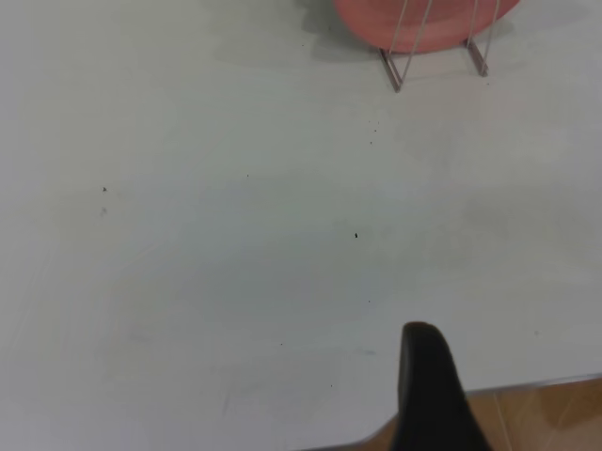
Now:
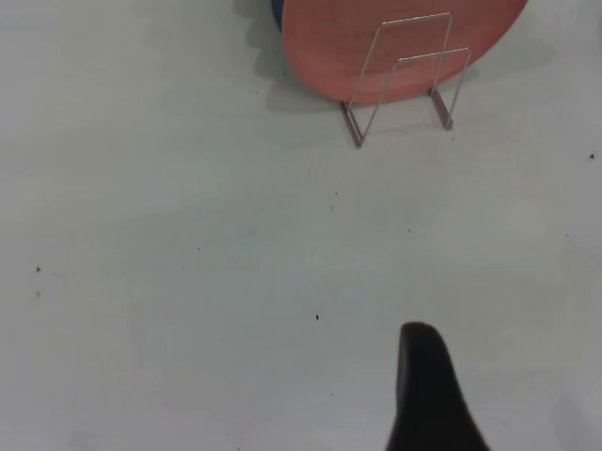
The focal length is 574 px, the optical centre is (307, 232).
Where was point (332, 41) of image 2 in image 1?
out of view
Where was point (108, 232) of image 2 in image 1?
[167, 160]
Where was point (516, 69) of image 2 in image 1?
[550, 24]
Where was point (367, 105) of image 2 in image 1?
[405, 54]
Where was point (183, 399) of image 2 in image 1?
[232, 302]
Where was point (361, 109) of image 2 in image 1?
[400, 58]
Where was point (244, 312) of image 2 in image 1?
[288, 230]
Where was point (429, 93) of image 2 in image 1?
[465, 44]
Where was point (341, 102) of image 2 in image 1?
[381, 51]
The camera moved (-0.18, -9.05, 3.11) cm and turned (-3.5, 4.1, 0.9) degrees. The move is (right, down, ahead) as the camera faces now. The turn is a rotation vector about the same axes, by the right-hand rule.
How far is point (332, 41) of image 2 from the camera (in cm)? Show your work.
Same point in image 1: out of view, so can't triangulate
Depth ≈ 45.5 cm
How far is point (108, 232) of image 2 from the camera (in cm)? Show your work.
Same point in image 1: (167, 160)
Lens distortion: small
Corrected for the turn = (167, 160) rotated by (3.5, -4.1, -0.9) degrees = (120, 125)
Parallax in y = 125 - 232 = -107 px
Pixels from centre = 125 - 232 = -107 px
Depth = (focal length · move down - pixels from centre · move ahead) / parallax = (574 · (-9.05) - (-107) · 3.11) / (-107) = (-5194.7 - (-332.77)) / (-107) = -4861.93 / (-107) = 45.4 cm
